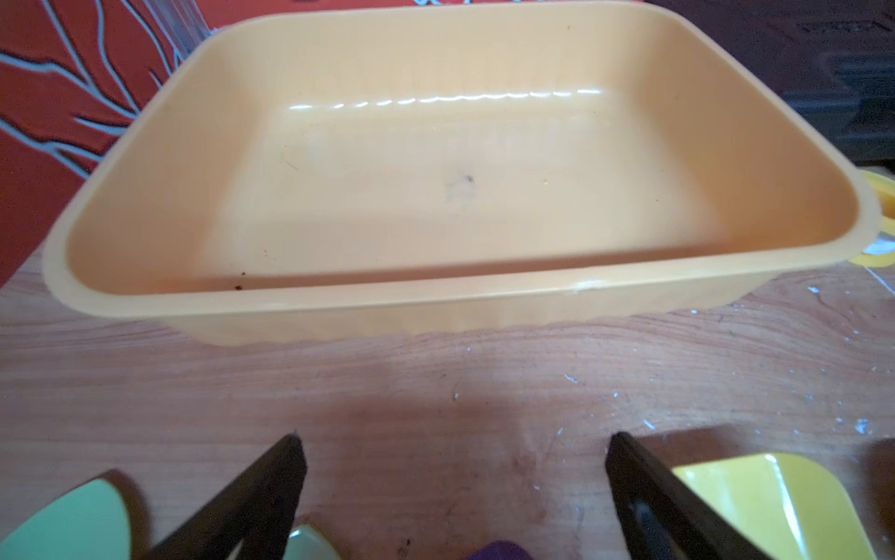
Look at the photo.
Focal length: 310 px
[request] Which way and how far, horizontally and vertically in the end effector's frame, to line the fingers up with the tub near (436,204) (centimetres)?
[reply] left: 1.1 centimetres; up: 2.7 centimetres
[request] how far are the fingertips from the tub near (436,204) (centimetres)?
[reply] approximately 15.9 centimetres
